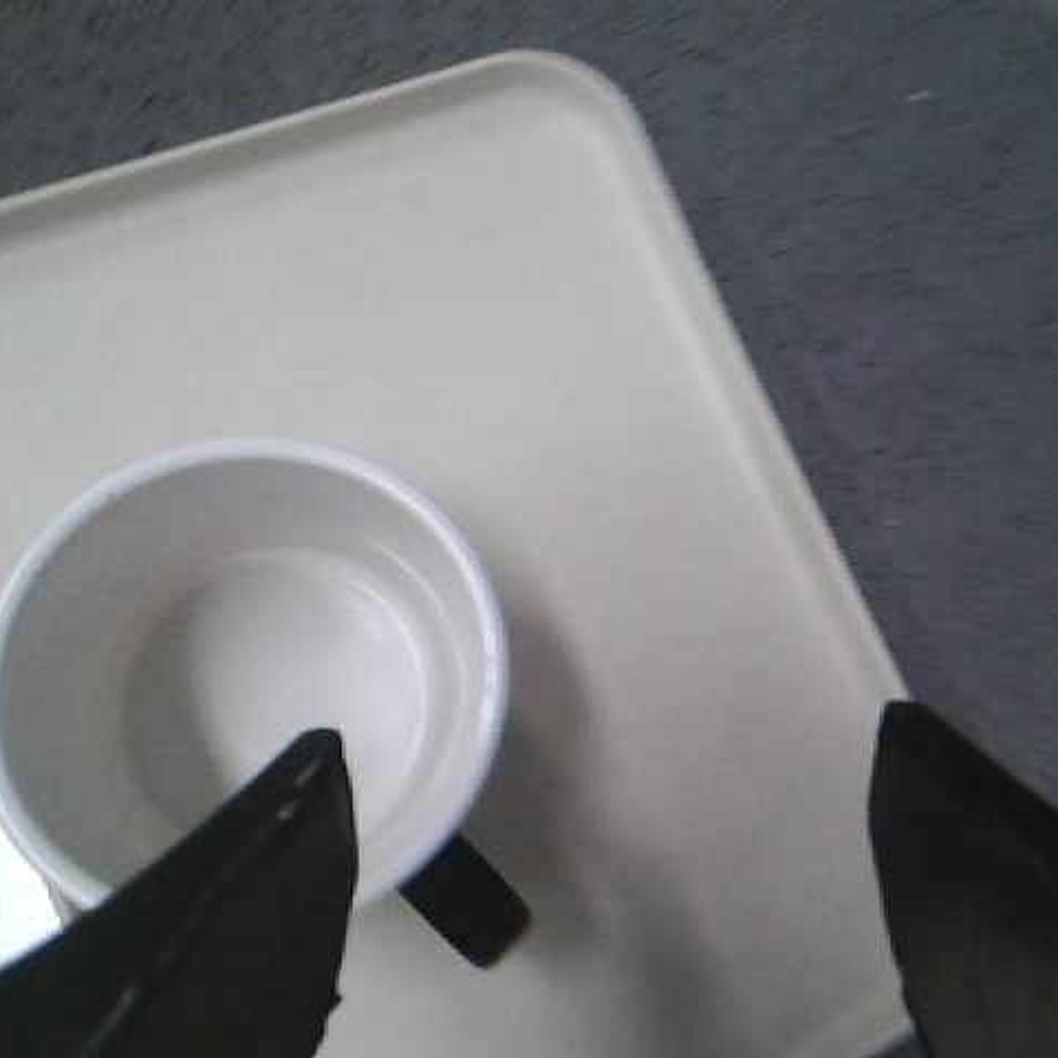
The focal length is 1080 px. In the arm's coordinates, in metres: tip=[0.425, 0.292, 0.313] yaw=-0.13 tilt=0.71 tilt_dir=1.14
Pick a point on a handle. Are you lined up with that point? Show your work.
Handle: at (457, 891)
Spot straight below the gripper: (456, 837)
Error right in the picture: about -0.003 m
Error up in the picture: about -0.013 m
Picture right, in the arm's axes = (cos(yaw), sin(yaw)) = (cos(-0.13), sin(-0.13)) = (0.992, -0.130)
Picture up, in the arm's axes = (-sin(yaw), cos(yaw)) = (0.130, 0.992)
Move = error right * picture right + error up * picture up = -0.003 * (0.992, -0.130) + (-0.013) * (0.130, 0.992) = (-0.005, -0.013) m
New position = tip + move = (0.425, 0.292) + (-0.005, -0.013) = (0.420, 0.279) m
Length of the move = sqrt((-0.005)^2 + (-0.013)^2) = 0.014 m
Lined up (within 0.02 m)? 0.014 < 0.02, so yes
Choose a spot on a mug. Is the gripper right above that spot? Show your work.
Mug: at (245, 594)
Spot straight below the gripper: (456, 837)
Error right in the picture: about -0.058 m
Error up in the picture: about 0.063 m
Picture right, in the arm's axes = (cos(yaw), sin(yaw)) = (cos(-0.13), sin(-0.13)) = (0.992, -0.130)
Picture up, in the arm's axes = (-sin(yaw), cos(yaw)) = (0.130, 0.992)
Move = error right * picture right + error up * picture up = -0.058 * (0.992, -0.130) + 0.063 * (0.130, 0.992) = (-0.049, 0.070) m
New position = tip + move = (0.425, 0.292) + (-0.049, 0.070) = (0.376, 0.362) m
Length of the move = sqrt((-0.049)^2 + 0.070^2) = 0.085 m
Lined up (within 0.02 m)? 0.085 >= 0.02, so no
